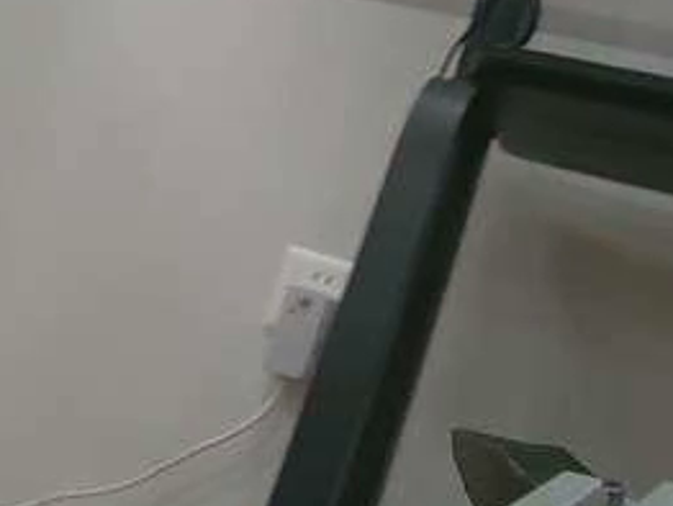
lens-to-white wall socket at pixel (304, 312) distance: 95.8 cm
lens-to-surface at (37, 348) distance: 105.0 cm
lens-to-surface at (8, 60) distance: 108.7 cm
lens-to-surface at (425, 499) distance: 96.0 cm
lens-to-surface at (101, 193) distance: 105.1 cm
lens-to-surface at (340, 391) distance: 69.4 cm
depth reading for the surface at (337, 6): 101.8 cm
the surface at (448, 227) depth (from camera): 84.6 cm
